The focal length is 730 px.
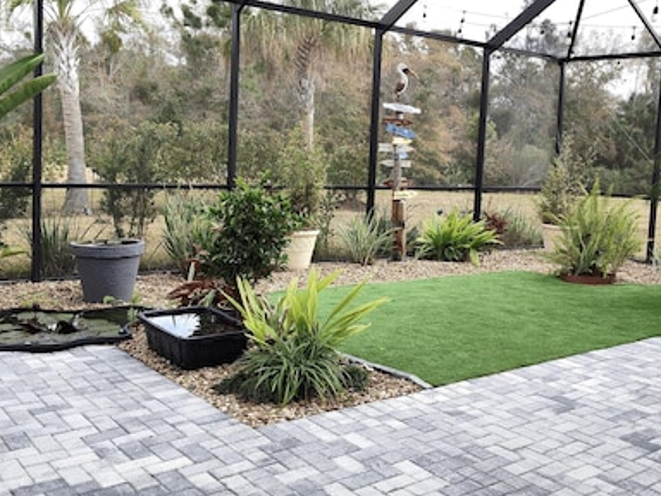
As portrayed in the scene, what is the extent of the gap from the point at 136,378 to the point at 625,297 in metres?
4.99

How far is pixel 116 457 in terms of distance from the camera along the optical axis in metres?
3.38

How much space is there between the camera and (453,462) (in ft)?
10.8

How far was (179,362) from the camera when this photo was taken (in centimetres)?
465

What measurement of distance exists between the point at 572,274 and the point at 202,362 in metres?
5.03

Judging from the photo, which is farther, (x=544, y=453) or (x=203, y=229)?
(x=203, y=229)

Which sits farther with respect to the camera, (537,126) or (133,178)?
(537,126)

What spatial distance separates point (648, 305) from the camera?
6882mm

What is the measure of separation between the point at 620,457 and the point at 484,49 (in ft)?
24.1

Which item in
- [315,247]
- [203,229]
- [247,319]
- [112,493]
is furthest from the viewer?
[315,247]

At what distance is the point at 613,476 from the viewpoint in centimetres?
316

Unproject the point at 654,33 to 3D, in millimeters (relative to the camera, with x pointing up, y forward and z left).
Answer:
(2808, 9142, -4248)

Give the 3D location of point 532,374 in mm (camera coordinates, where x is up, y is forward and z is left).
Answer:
(-814, 4654, -1302)

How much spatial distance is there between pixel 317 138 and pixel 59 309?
669cm

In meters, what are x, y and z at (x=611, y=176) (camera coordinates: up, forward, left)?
(1.10, 10.96, -4.35)

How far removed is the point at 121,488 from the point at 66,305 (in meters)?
3.55

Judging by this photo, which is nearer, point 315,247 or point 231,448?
point 231,448

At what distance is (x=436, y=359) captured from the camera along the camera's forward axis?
4905 millimetres

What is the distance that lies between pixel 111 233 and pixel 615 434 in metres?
6.46

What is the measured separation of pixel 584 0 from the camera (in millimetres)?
9443

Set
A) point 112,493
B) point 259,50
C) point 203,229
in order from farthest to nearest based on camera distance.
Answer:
point 259,50 > point 203,229 > point 112,493

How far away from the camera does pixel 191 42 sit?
11.1 m

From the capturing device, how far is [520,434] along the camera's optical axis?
3.62m
